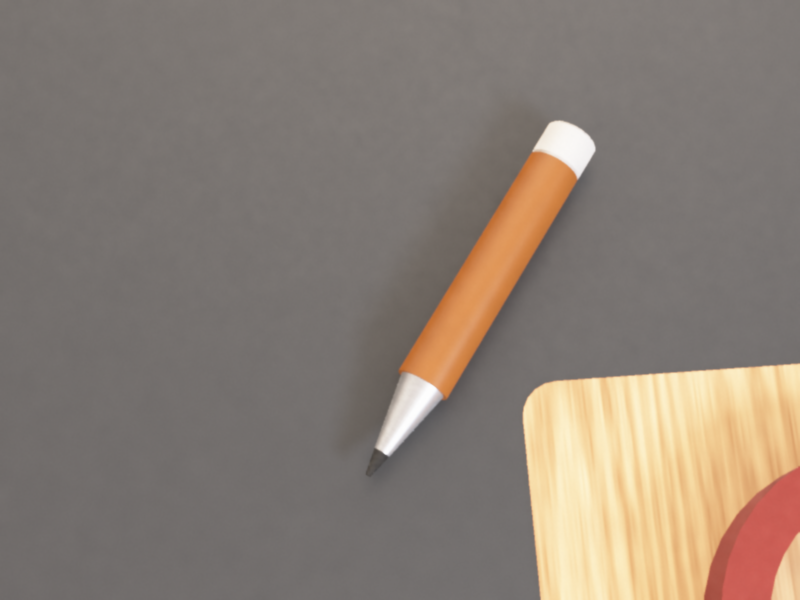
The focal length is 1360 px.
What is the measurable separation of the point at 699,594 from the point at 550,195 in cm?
13.1

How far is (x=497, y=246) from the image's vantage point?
16.77 inches

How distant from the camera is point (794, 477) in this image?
0.399m

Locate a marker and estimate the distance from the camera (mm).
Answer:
(484, 282), 423 mm

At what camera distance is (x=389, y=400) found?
43.0 cm

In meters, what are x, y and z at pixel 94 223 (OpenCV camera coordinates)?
(-0.100, -0.025, 0.446)

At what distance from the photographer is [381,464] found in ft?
1.362

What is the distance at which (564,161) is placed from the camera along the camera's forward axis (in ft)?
1.427

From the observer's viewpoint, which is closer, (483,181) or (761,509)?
(761,509)

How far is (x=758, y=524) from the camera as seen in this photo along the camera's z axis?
0.396m

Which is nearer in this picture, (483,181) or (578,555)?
(578,555)

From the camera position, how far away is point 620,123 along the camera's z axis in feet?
1.497

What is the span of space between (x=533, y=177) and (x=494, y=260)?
3.1 centimetres

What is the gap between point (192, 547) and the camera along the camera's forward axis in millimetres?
417

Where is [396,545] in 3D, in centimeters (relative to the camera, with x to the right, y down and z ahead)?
(-0.1, 7.5, 41.8)

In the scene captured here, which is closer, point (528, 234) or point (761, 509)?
point (761, 509)

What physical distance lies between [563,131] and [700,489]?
0.121 meters

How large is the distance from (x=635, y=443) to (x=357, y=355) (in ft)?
0.302
